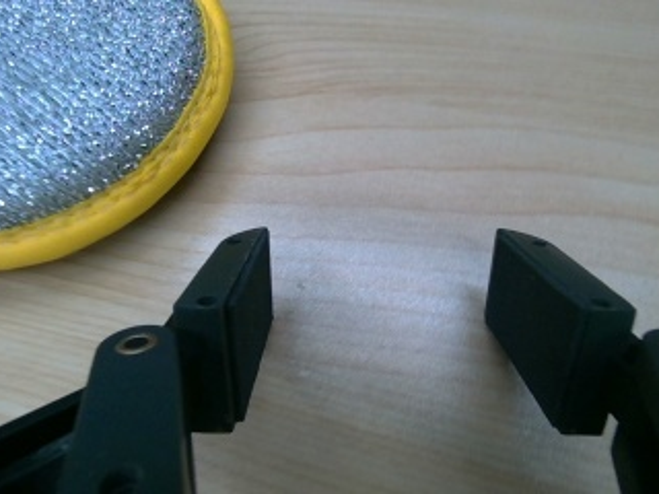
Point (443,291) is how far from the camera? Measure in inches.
4.7 in.
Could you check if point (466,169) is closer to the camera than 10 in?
yes
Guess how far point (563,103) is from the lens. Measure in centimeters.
About 14.3 cm from the camera.
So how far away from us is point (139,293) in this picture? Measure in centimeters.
About 12.3 cm.
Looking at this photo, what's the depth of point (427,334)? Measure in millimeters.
That's 114 mm.
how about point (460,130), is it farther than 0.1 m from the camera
yes
